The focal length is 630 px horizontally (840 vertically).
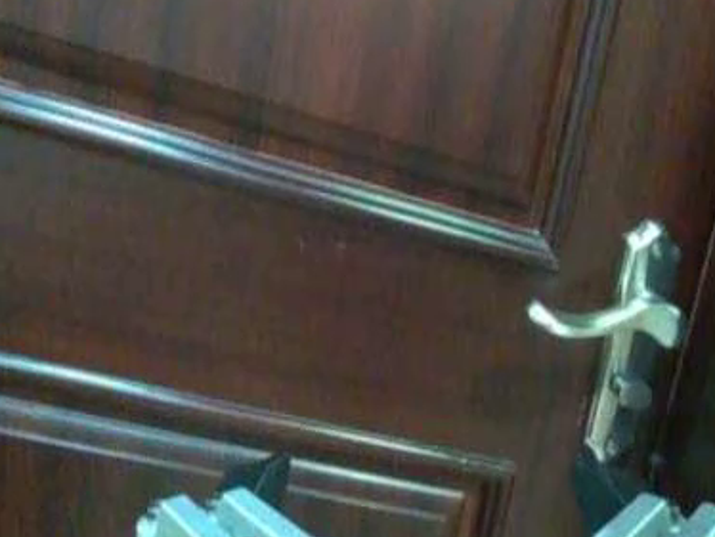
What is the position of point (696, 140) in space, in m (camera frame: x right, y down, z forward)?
(0.260, -0.074, 0.459)

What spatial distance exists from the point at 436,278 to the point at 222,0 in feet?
0.690

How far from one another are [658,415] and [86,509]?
1.486ft

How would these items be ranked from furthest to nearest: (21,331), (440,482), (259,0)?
1. (440,482)
2. (21,331)
3. (259,0)

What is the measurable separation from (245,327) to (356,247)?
0.093 m

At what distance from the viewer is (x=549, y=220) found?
46.6 cm

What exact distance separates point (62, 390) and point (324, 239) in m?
0.209

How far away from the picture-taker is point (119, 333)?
0.465 m

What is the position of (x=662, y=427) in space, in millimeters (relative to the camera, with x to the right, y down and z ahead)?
(248, 97, 489)

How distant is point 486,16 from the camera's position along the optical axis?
437mm

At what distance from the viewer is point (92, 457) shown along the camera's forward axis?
1.580ft

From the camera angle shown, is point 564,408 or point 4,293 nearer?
point 4,293

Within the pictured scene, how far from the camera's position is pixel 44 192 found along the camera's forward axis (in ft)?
1.454

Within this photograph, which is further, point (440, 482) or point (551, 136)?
point (440, 482)

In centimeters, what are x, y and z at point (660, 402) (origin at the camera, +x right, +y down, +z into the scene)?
(24.5, 8.1, 48.7)

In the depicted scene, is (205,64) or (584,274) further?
(584,274)

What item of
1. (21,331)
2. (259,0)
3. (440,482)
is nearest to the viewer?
(259,0)

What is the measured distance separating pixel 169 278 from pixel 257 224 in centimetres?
7.0

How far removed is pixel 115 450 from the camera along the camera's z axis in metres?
0.481

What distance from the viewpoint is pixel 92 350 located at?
46.6 cm

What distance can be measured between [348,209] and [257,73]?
9.5 cm

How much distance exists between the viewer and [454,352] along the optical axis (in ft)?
1.575

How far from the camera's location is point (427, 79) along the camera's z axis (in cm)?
44.3
